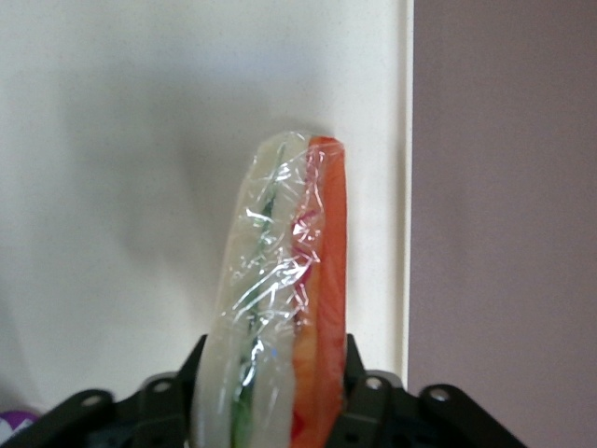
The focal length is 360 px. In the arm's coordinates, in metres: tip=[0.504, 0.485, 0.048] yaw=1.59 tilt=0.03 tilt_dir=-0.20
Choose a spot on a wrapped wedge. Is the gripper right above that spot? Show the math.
Wrapped wedge: at (285, 271)
Spot straight below the gripper: (280, 348)
Error right in the image ≈ 0.005 m
Error up in the image ≈ 0.040 m
Image right, in the arm's axes = (cos(yaw), sin(yaw)) = (cos(1.59), sin(1.59)) = (-0.019, 1.000)
Image up, in the arm's axes = (-sin(yaw), cos(yaw)) = (-1.000, -0.019)
Move = error right × image right + error up × image up = 0.005 × (-0.019, 1.000) + 0.040 × (-1.000, -0.019) = (-0.040, 0.004) m
Target = tip + move = (0.504, 0.485) + (-0.040, 0.004) = (0.464, 0.489) m
Distance to move = √((-0.040)² + 0.004²) = 0.040 m
Lined up (within 0.02 m)? 0.040 ≥ 0.02, so no
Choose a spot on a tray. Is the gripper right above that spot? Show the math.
Tray: at (111, 187)
Spot straight below the gripper: (280, 348)
Error right in the image ≈ -0.094 m
Error up in the image ≈ 0.068 m
Image right, in the arm's axes = (cos(yaw), sin(yaw)) = (cos(1.59), sin(1.59)) = (-0.019, 1.000)
Image up, in the arm's axes = (-sin(yaw), cos(yaw)) = (-1.000, -0.019)
Move = error right × image right + error up × image up = -0.094 × (-0.019, 1.000) + 0.068 × (-1.000, -0.019) = (-0.066, -0.095) m
Target = tip + move = (0.504, 0.485) + (-0.066, -0.095) = (0.438, 0.390) m
Distance to move = √((-0.066)² + (-0.095)²) = 0.116 m
Lined up (within 0.02 m)? 0.116 ≥ 0.02, so no
